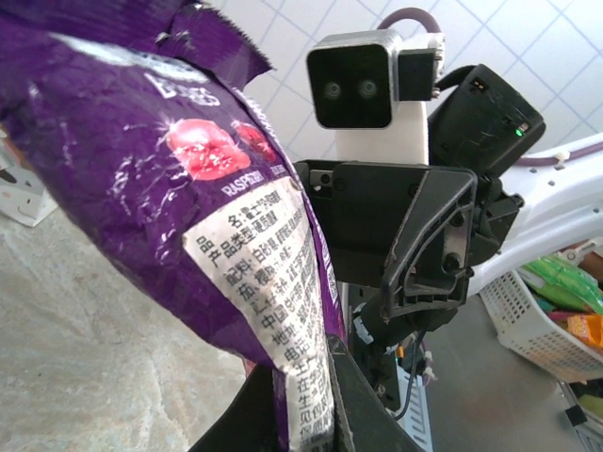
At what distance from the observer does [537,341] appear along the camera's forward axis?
658mm

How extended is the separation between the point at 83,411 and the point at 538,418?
2.140 ft

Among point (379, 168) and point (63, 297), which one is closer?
point (379, 168)

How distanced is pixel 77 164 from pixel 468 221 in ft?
0.528

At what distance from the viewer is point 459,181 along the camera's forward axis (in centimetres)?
15.9

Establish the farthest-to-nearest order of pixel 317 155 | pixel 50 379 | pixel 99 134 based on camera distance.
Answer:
pixel 317 155 → pixel 50 379 → pixel 99 134

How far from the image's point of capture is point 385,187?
18.8 cm

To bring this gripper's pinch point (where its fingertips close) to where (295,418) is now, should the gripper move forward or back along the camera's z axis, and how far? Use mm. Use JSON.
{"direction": "back", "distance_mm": 35}

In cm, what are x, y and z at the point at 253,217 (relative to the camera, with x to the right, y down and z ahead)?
(-0.7, -0.1, 5.6)

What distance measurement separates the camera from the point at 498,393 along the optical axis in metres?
0.569

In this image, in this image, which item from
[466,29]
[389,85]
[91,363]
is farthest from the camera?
[466,29]

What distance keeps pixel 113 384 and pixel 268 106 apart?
0.516 m

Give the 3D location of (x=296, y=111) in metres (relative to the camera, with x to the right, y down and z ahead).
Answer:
(-0.007, -0.206, 0.655)

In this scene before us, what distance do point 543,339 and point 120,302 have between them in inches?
27.17

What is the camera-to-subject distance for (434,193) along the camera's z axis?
155mm

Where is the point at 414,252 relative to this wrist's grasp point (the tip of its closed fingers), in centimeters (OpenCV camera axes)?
(4.1, -2.4, 4.1)

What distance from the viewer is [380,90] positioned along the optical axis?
17.7 cm

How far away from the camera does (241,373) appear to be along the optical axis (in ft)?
1.095

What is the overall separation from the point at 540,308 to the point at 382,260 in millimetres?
581

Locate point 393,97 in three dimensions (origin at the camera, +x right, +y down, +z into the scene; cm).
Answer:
(4.5, -6.3, 17.9)

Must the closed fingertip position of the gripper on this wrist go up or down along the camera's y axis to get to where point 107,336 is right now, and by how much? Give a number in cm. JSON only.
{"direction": "down", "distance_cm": 5.2}

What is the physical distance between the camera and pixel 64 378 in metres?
0.250

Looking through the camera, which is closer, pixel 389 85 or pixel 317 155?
pixel 389 85

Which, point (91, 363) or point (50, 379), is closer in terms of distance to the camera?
point (50, 379)

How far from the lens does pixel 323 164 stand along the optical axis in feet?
0.705

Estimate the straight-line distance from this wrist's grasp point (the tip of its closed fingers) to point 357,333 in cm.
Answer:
37.4

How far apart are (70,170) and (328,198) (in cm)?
17.4
